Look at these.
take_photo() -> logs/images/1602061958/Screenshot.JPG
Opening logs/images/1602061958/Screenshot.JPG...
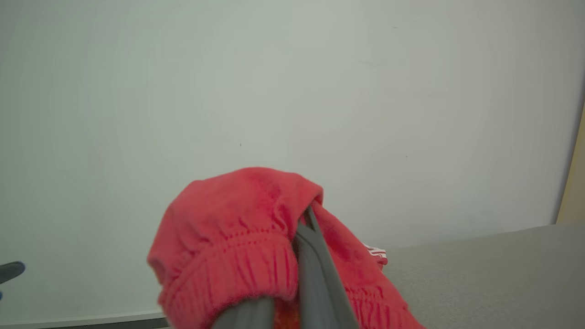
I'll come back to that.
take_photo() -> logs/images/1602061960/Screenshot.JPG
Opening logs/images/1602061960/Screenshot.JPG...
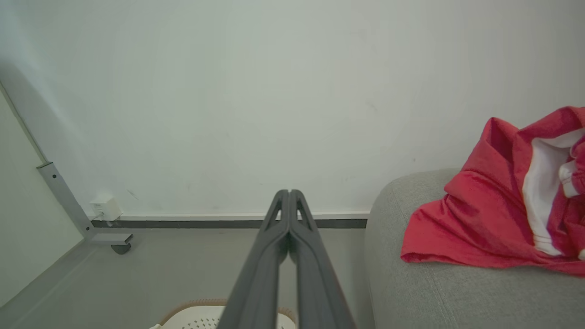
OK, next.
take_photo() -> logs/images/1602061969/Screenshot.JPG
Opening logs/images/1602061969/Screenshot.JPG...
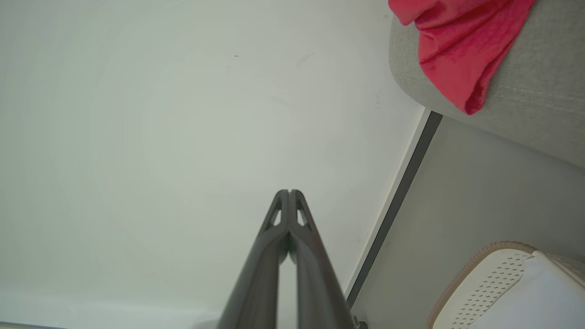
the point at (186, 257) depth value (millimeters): 821
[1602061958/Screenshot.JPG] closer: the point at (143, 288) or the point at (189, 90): point at (189, 90)
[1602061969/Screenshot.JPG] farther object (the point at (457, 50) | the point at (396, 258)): point at (396, 258)
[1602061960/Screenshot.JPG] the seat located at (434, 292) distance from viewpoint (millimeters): 242
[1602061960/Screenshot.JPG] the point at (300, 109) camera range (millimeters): 626
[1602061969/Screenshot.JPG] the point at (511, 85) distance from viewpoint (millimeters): 163
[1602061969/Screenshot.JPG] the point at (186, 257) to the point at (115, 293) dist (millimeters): 384
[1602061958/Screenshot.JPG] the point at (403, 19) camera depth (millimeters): 645
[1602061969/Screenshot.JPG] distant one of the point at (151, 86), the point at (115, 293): point at (115, 293)
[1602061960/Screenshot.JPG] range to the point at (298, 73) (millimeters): 582
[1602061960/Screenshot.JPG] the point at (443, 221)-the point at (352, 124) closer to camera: point at (443, 221)
